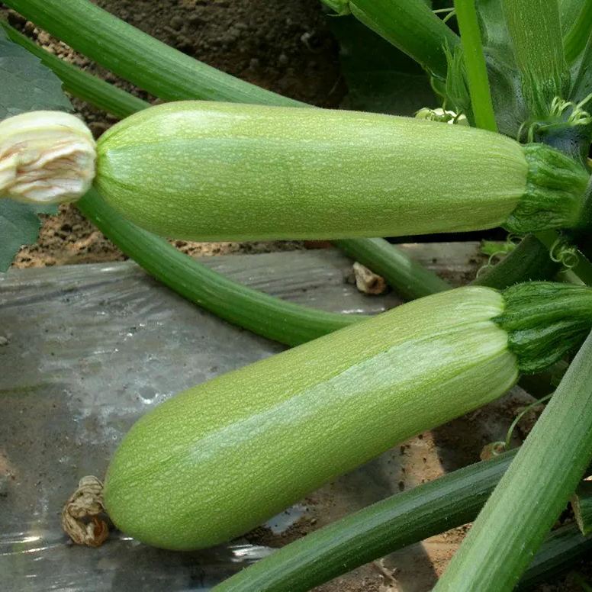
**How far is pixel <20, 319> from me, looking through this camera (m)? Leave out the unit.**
0.704

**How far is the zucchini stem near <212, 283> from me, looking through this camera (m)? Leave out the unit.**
0.705

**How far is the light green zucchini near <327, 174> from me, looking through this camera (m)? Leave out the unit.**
0.519

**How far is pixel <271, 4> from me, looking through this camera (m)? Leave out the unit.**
0.849

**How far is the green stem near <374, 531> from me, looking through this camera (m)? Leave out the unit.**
0.554

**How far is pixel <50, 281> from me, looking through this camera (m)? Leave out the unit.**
0.723

